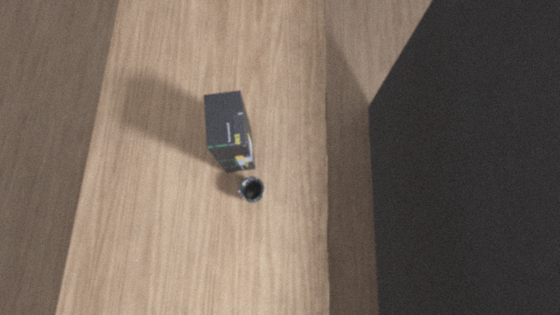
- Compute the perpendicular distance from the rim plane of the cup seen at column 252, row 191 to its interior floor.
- 0.042 m
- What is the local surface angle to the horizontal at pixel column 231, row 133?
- 0°
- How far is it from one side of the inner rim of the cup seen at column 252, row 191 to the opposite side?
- 0.039 m
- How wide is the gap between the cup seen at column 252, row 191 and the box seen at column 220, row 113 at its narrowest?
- 0.025 m
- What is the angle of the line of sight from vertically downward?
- 16°
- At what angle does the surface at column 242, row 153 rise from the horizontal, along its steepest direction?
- 90°
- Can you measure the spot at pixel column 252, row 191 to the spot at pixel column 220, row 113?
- 0.191 m
